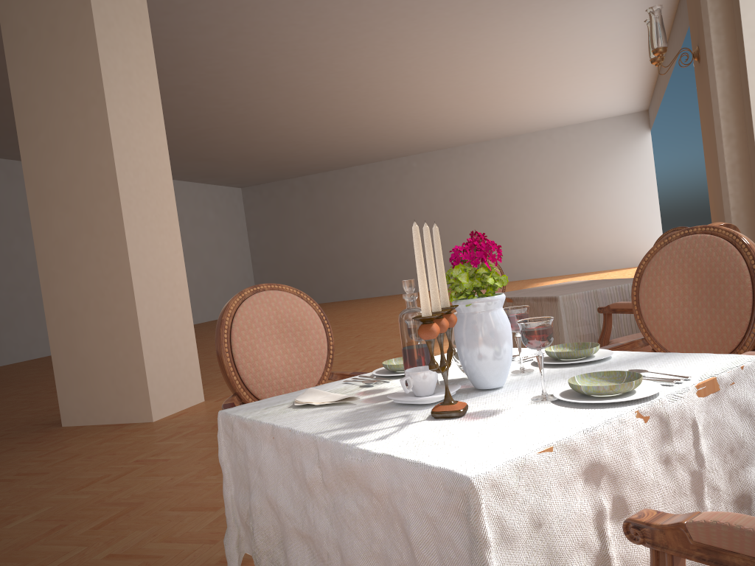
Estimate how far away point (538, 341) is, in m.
1.063
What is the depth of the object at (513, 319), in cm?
135.5
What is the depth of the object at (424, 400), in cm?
122.3
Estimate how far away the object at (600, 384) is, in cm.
107.8
